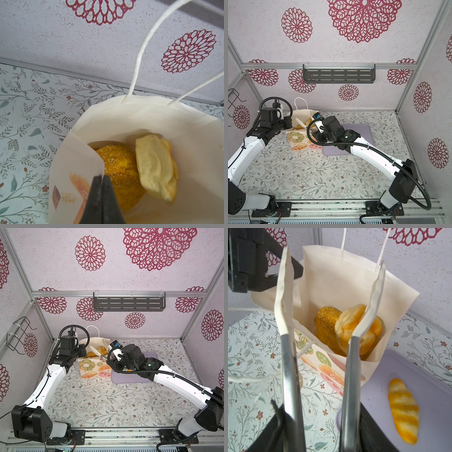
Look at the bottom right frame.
The along-axis distance from the fingertips to the bag seen at [338, 276] works out to twenty-one centimetres.
Reaching the pale bun seen at [350, 325] means the fingers travel five centimetres right, one centimetre up and fourteen centimetres forward.
The striped loaf seen at [403, 408] sits thirty centimetres from the gripper's fingertips.
In the end effector frame, the vertical misalignment between the approach axis and the bag seen at [338, 276] is eight centimetres up.
The horizontal offset in the image from the tool tip to the bag seen at [338, 276] is three centimetres right.
